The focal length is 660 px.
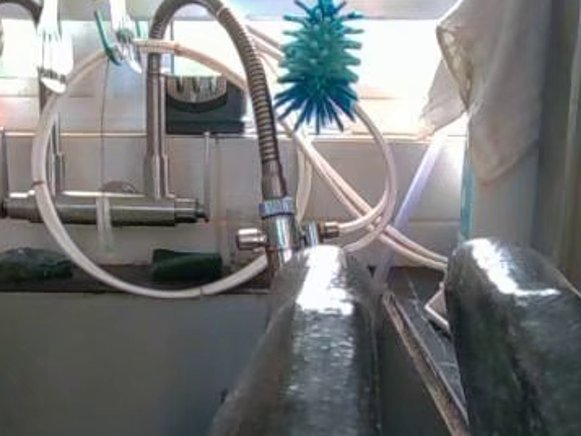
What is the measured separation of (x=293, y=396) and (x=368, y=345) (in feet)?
0.04

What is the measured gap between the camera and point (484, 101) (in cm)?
47.3

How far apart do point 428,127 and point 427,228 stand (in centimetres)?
9.3

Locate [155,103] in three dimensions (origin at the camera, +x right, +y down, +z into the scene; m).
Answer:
(-0.120, -0.100, 0.581)

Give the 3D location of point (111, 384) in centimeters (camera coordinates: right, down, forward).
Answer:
(-16.4, 15.2, 58.3)

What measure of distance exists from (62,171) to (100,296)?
124 millimetres

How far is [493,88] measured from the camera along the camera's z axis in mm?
471

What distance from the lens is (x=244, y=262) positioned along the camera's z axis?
60.4cm

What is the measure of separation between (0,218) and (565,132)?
50.9 centimetres

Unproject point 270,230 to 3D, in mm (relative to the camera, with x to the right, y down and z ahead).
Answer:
(-14, 8, 426)

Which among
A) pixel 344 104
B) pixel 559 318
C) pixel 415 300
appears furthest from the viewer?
pixel 415 300

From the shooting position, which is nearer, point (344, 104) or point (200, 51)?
point (344, 104)

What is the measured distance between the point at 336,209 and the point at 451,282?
1.708 ft

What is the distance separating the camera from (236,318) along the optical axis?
22.78 inches

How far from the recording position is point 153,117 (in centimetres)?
58.2

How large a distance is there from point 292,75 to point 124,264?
26.2 centimetres

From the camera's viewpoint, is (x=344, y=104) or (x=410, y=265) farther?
(x=410, y=265)

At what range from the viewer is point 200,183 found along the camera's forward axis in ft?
1.98

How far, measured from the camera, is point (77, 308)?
1.888 feet

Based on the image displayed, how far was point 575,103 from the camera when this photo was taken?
396mm

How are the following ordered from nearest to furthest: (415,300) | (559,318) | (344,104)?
(559,318)
(344,104)
(415,300)

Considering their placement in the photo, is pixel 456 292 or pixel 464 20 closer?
pixel 456 292

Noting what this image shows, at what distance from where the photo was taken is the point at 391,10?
24.13 inches
